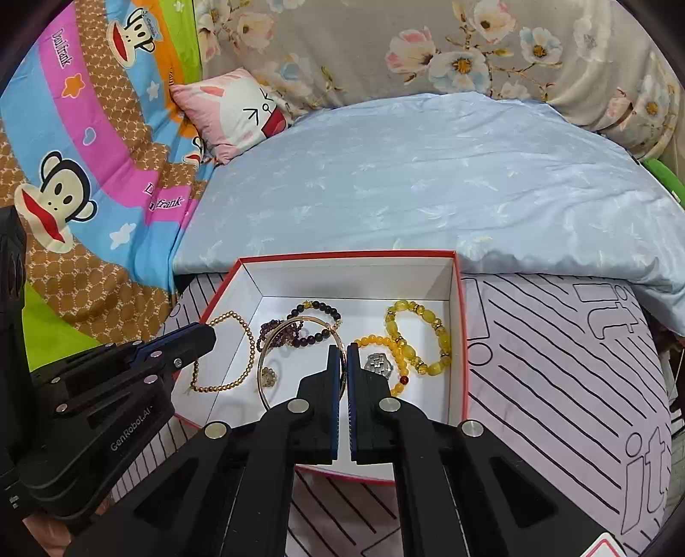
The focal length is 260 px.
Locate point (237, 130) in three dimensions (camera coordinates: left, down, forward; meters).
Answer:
(0.332, -0.496, 0.677)

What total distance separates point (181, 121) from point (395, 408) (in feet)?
3.01

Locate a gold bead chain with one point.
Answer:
(223,387)

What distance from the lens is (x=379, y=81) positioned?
71.7cm

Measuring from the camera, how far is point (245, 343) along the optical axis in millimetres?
278

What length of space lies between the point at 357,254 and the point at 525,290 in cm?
18.5

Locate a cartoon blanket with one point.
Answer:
[64,192]

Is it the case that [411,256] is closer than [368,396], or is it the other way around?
[368,396]

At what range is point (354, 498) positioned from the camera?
152 millimetres

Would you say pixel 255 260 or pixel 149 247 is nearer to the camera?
pixel 255 260

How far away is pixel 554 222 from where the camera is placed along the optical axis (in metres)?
0.25

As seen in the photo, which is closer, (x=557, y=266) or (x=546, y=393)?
(x=546, y=393)

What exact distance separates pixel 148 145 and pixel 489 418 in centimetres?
84.5

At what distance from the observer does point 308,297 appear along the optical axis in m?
0.30

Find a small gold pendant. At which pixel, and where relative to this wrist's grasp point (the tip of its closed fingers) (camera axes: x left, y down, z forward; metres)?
[269, 375], offset (0.072, 0.046, 0.107)

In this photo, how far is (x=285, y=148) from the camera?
24.87 inches

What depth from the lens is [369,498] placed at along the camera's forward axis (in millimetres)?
150

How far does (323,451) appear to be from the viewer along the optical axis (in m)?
0.06

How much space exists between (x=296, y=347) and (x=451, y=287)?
0.16 metres

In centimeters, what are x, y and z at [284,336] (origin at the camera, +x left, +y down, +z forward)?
(6.1, 5.0, 26.6)
